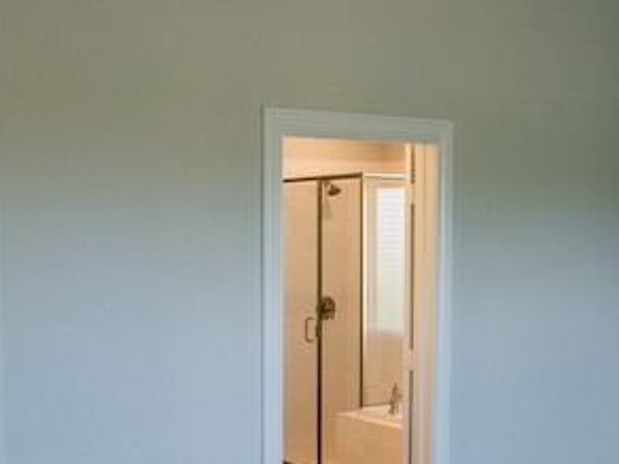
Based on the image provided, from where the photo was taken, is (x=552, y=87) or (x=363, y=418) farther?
(x=363, y=418)

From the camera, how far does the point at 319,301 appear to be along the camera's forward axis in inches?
277

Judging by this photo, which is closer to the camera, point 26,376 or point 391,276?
point 26,376

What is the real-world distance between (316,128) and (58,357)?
4.53 ft

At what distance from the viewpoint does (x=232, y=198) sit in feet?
13.4

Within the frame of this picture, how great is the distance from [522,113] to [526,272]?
0.73 metres

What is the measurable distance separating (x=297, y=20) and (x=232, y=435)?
166 cm

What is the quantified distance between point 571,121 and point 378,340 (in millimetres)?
2210

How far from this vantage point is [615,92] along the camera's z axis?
5.22 metres

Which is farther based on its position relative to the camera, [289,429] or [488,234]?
[289,429]

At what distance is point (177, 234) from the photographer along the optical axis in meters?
3.95

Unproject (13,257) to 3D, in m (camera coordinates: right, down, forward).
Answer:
(-1.02, 0.09, 3.60)

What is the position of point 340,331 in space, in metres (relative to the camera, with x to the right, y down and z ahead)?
(0.20, 0.66, 6.88)

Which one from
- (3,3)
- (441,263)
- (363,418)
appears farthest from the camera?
(363,418)

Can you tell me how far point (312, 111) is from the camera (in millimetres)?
4256

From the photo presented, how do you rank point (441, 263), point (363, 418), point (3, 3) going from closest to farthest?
point (3, 3) → point (441, 263) → point (363, 418)

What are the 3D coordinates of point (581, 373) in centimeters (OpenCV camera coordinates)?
(133, 69, 512)

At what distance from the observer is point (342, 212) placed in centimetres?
689

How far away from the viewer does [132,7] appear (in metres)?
3.85

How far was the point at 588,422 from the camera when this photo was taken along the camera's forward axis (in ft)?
16.9

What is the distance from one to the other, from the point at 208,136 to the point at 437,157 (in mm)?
1110

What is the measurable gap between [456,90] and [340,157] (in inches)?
91.2

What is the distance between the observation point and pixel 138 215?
12.7 feet
